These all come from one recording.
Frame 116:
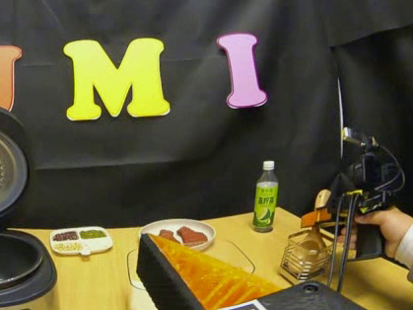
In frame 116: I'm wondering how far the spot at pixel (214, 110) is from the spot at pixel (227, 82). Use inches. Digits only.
4.6
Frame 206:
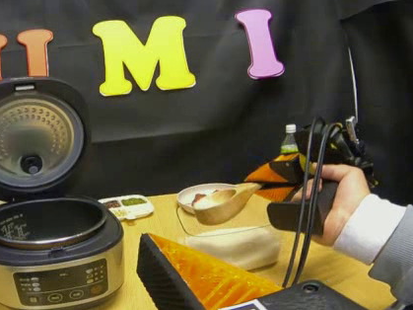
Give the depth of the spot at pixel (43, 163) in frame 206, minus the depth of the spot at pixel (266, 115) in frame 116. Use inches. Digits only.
-22.4
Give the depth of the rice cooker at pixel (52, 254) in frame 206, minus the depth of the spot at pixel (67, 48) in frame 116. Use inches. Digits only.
-18.9
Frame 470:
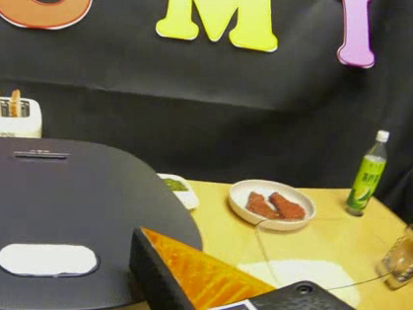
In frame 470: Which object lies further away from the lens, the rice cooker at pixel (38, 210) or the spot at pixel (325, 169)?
spot at pixel (325, 169)
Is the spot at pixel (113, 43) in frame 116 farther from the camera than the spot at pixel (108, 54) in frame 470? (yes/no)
Yes
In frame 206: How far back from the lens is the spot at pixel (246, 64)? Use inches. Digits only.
42.6
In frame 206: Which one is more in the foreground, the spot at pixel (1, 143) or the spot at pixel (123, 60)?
spot at pixel (1, 143)
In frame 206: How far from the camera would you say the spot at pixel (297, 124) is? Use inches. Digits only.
45.4
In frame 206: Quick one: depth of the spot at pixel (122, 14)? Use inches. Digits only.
36.3
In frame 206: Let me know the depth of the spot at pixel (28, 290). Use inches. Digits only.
12.9
